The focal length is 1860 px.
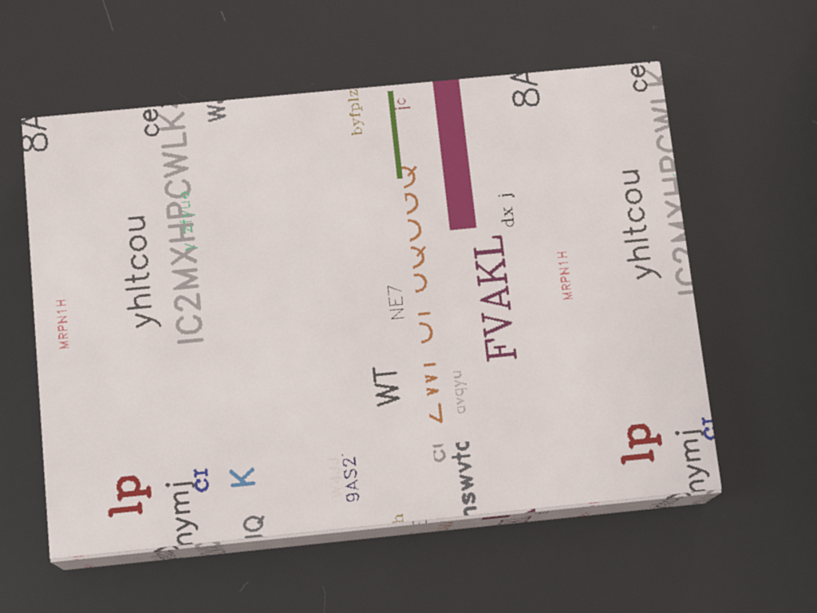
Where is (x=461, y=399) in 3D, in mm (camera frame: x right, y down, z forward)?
(17, 30, 590)

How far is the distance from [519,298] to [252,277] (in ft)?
0.282

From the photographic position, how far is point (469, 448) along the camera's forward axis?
0.587 m

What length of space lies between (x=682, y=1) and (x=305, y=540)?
0.231 meters

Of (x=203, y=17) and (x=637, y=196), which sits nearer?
(x=637, y=196)

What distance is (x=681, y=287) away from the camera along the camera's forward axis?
601 mm

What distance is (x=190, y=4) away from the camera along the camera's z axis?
2.126ft

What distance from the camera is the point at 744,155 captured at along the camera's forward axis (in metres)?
0.643

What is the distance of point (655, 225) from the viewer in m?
0.606

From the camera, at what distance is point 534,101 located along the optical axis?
0.614 m

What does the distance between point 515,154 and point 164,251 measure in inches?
4.66

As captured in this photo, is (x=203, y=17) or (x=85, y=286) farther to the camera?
(x=203, y=17)

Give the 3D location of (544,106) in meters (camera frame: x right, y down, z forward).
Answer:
(0.045, -0.066, 0.613)

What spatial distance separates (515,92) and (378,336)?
0.094 meters

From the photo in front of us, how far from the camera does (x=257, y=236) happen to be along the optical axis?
60.0 cm

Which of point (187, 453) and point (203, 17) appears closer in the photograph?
point (187, 453)

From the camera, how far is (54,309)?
1.944 feet
